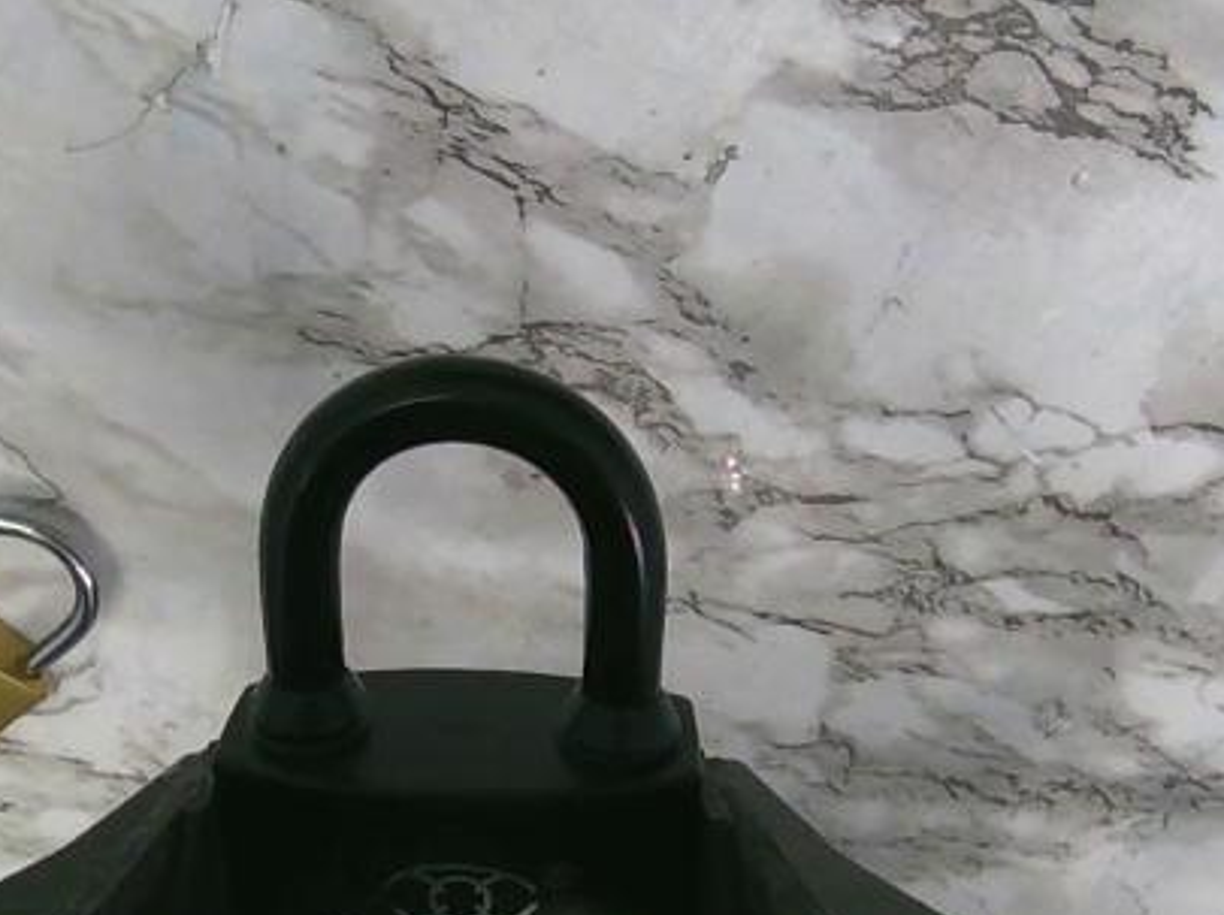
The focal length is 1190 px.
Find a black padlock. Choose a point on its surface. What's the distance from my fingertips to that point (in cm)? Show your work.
Where the fingertips would meet: at (467, 784), depth ≈ 14.9 cm
Black padlock: at (460, 847), depth ≈ 12.2 cm
Forward = object depth - fingertip depth = 12.2 - 14.9 = -2.7 cm
Right of the fingertips ≈ 0.1 cm
Down from the fingertips ≈ 0.3 cm
Distance = √(forward² + right² + down²) = √((-2.7)² + 0.1² + 0.3²) = 2.7 cm
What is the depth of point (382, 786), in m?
0.122
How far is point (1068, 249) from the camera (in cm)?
19.3
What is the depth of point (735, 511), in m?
0.216
